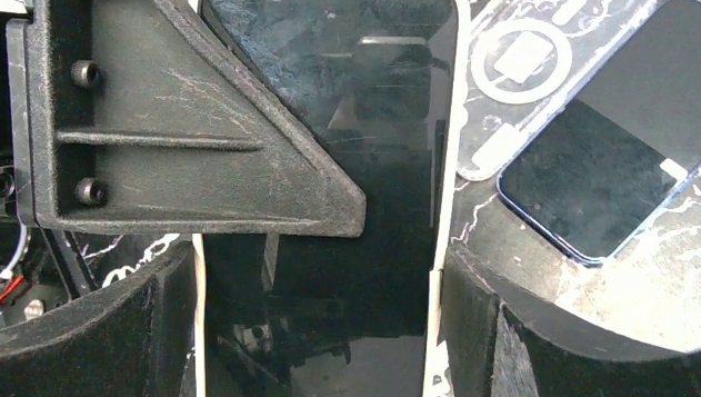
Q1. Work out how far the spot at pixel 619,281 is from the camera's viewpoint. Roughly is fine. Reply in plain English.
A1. It's 0.24 m away.

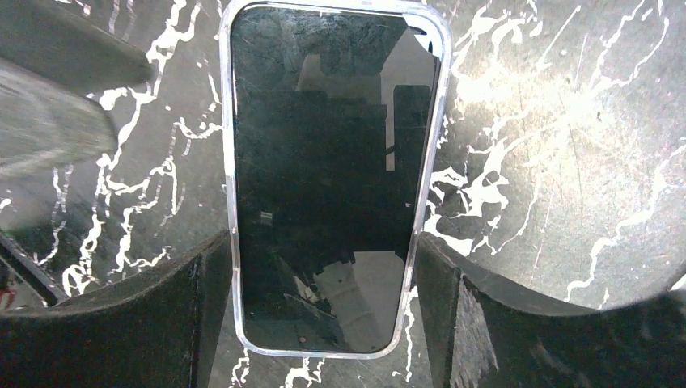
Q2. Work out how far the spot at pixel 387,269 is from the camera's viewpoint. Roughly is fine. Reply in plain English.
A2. It's 0.14 m away.

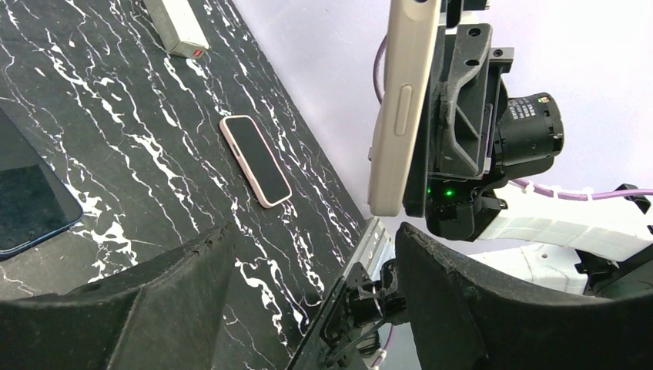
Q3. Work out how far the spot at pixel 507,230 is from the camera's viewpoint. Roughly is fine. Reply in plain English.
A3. It's 0.35 m away.

